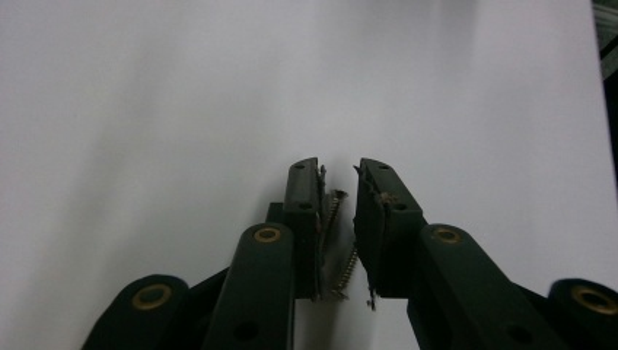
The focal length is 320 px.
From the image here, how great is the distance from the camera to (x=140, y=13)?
136mm

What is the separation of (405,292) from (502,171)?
3.28 inches

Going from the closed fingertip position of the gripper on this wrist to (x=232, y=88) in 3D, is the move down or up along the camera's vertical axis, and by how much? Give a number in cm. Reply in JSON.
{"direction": "up", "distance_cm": 3.8}

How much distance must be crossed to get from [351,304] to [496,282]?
6.2 centimetres

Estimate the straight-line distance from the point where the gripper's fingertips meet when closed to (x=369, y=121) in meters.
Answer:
0.035

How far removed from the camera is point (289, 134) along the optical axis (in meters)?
0.127

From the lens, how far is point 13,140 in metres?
0.114

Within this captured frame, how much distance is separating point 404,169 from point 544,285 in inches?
2.66

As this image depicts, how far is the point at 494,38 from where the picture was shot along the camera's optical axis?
0.498 feet

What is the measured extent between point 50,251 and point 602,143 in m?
0.222

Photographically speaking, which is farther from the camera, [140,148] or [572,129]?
[572,129]

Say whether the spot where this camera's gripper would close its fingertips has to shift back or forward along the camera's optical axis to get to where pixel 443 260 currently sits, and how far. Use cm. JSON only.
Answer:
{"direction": "back", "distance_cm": 5.0}

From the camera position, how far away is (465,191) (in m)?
0.127

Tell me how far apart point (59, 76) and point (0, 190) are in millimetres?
47

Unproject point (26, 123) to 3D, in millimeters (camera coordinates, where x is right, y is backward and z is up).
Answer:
(-105, -116, 19)

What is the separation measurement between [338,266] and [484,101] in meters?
0.098

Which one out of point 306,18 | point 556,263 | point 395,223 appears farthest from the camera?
point 306,18

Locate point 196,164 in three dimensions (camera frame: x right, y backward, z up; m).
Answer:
(-0.043, -0.119, 0.004)

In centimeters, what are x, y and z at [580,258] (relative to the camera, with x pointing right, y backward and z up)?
(10.7, -12.4, -3.3)

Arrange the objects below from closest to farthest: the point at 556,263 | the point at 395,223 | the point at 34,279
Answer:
the point at 395,223 → the point at 34,279 → the point at 556,263

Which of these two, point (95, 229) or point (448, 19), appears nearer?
point (95, 229)

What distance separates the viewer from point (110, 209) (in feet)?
0.363

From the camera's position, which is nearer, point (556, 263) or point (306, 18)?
point (556, 263)

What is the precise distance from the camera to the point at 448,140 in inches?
5.23

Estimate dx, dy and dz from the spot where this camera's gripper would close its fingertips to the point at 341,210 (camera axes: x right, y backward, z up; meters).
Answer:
(0.002, -0.007, -0.011)

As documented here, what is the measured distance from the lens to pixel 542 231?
0.411 feet

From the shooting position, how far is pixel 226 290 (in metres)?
0.055
